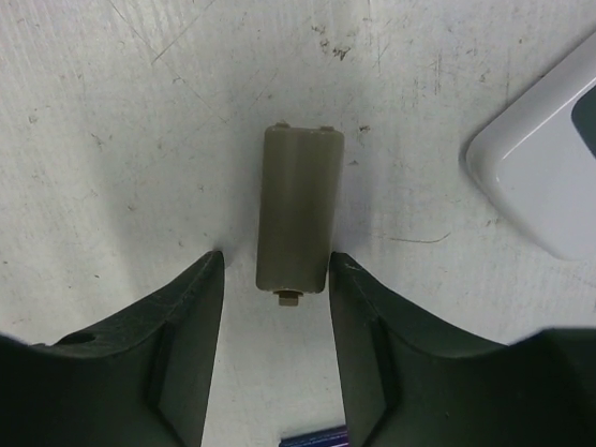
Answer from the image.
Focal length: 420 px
The spot at pixel x=319, y=326 — depth (centimetres)? A rough figure will do.
17 cm.
Figure out whether the blue battery @ x=314, y=446 or the spot at pixel x=161, y=19 is nearer the camera.
The spot at pixel x=161, y=19.
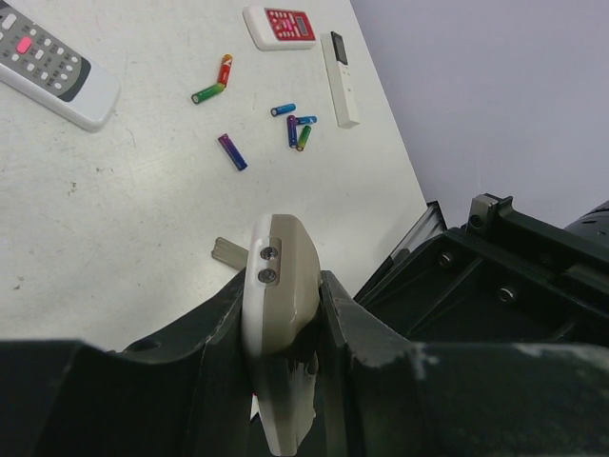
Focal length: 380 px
The counter @ x=115, y=210 — depth (centimetres)? A rough figure will do.
31 cm.
Figure out whether the spot at pixel x=153, y=248 or the spot at pixel x=551, y=160 is nearer the camera.
The spot at pixel x=153, y=248.
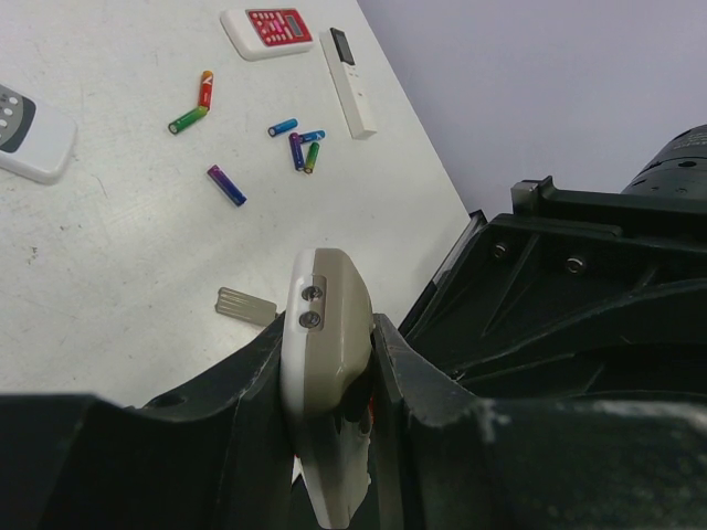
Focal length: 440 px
The grey cover plate @ x=244, y=306 — depth (centimetres)? A rough figure will do.
39 cm.
Figure out whether the red flat remote @ x=268, y=30 or the remote control @ x=329, y=298 is nearer the camera.
The remote control.
